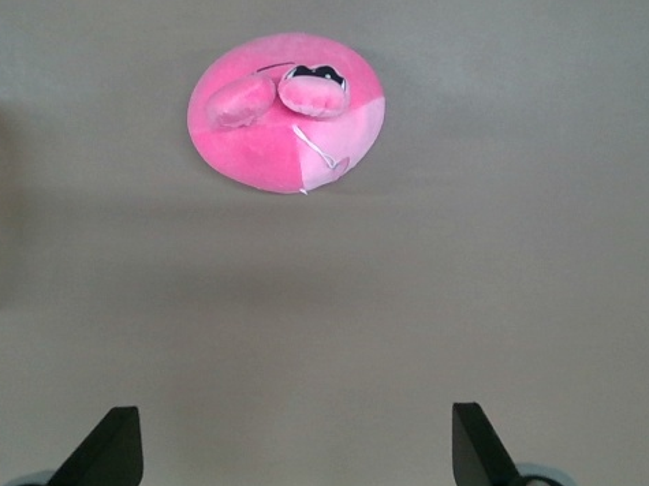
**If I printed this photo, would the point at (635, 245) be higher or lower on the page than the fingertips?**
In the photo, the point at (635, 245) appears higher than the fingertips.

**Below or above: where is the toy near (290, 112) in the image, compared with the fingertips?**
The toy near (290, 112) appears above the fingertips in the image.

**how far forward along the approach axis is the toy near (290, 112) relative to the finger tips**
The toy near (290, 112): 11.2 in.

